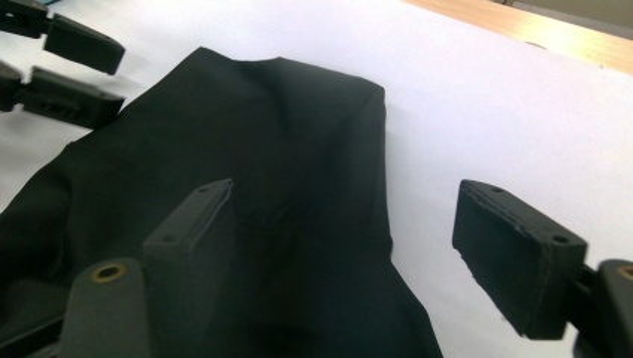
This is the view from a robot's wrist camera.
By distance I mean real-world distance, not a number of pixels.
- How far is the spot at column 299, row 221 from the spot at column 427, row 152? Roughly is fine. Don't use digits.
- eighty-nine millimetres
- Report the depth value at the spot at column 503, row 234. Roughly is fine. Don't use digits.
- seventy-six millimetres
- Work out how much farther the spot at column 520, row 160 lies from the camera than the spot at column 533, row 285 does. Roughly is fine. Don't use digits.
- one hundred twenty-six millimetres
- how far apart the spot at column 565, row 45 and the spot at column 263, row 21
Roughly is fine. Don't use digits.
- two hundred seventy-eight millimetres
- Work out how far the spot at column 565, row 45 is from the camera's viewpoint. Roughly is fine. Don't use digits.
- two hundred ninety-nine millimetres
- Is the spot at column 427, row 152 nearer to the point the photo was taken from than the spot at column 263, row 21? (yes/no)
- yes
